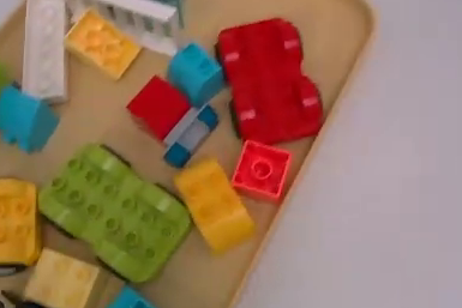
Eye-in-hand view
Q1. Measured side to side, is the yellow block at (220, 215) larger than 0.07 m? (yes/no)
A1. no

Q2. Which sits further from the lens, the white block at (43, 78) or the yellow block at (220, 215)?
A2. white block

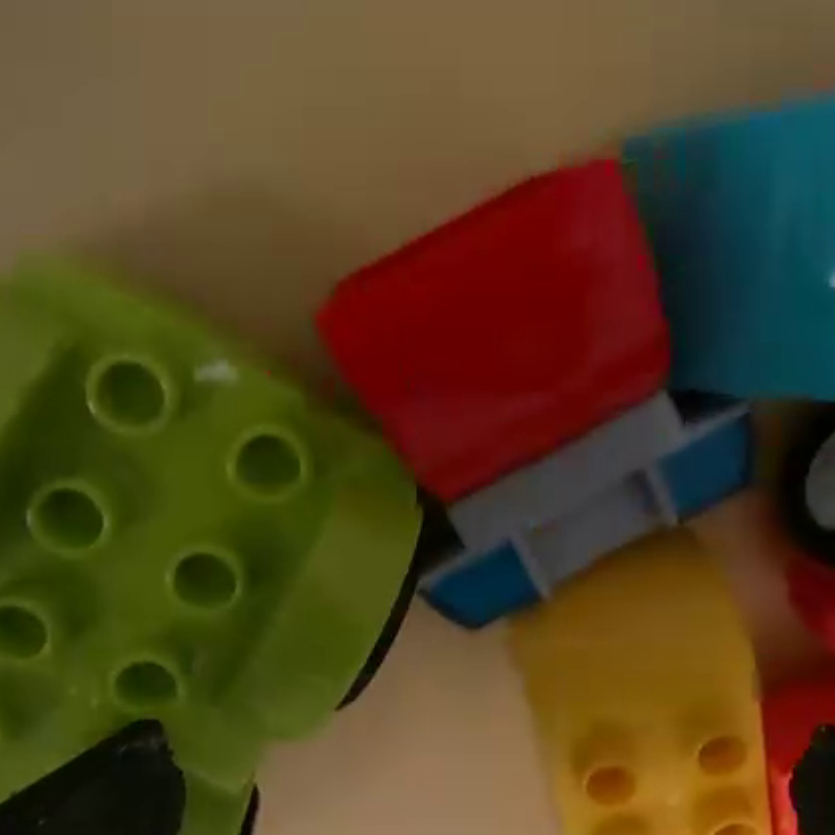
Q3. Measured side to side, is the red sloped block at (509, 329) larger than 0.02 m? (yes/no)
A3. yes

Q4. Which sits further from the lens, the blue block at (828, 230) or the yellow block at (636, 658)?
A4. yellow block

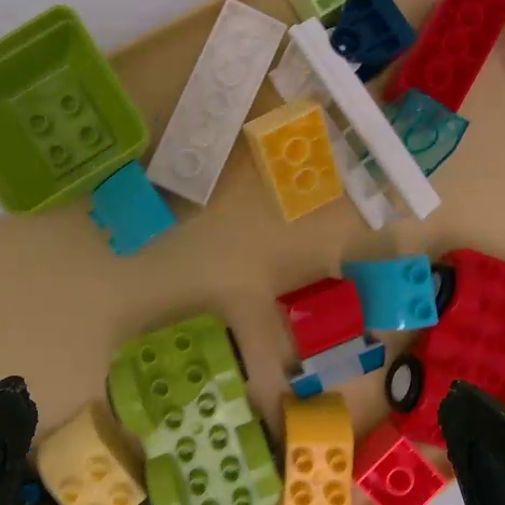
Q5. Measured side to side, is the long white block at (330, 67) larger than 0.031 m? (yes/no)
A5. no

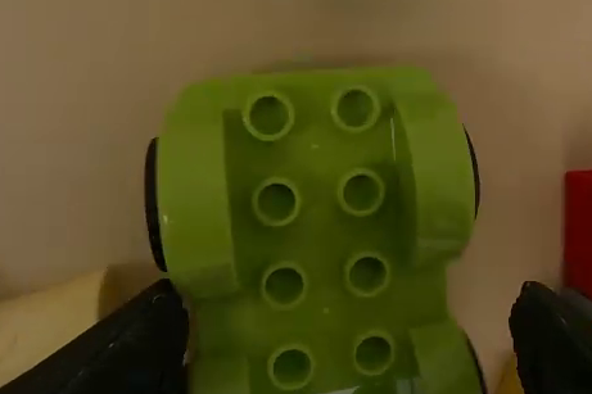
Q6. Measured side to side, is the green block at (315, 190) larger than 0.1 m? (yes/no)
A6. no

